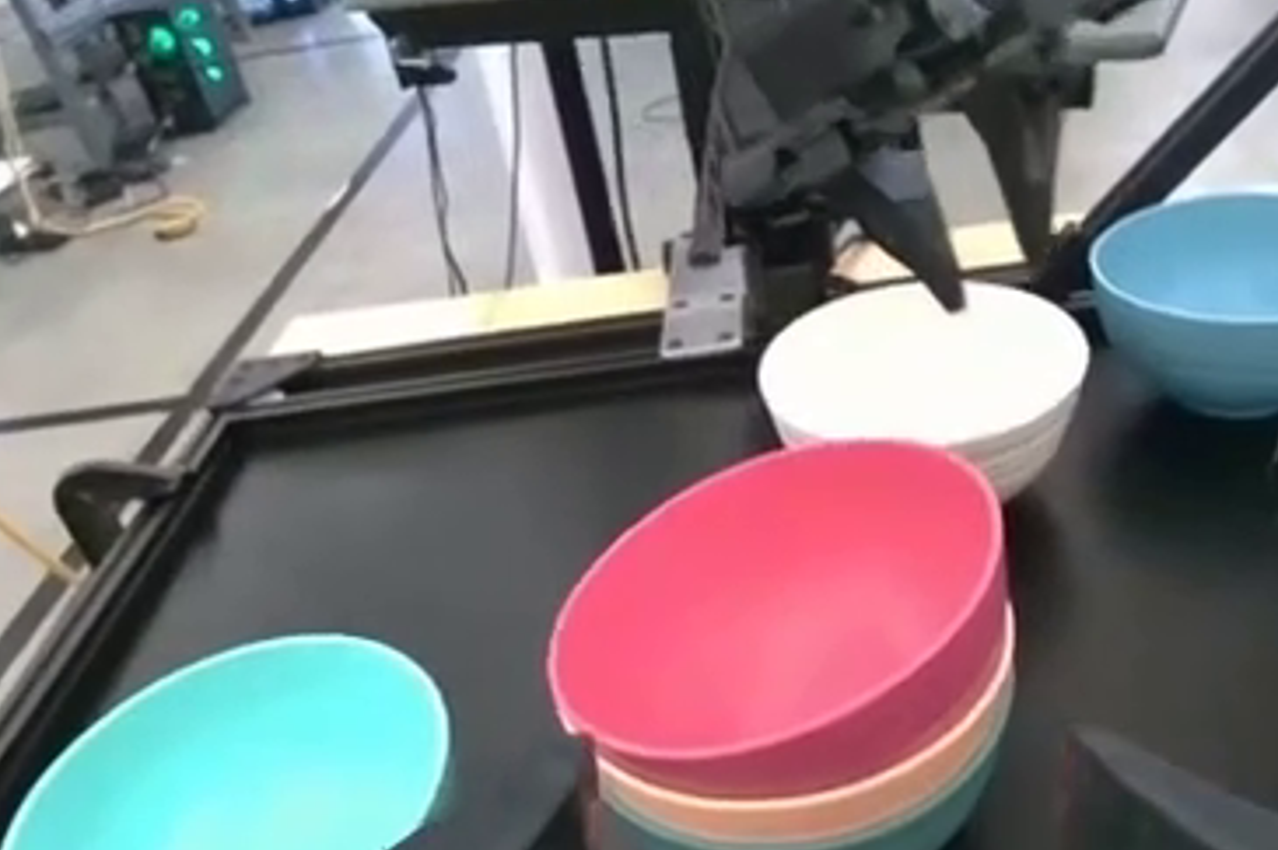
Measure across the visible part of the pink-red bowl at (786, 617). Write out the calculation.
Actual size ≈ 14.6 cm
Edges: (551, 666), (1002, 584)
Apparent size = sqrt((1002 - 551)^2 + (666 - 584)^2) = 458 px
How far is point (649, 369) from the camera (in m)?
0.693
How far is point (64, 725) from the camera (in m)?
0.532
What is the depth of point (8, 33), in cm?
411.6
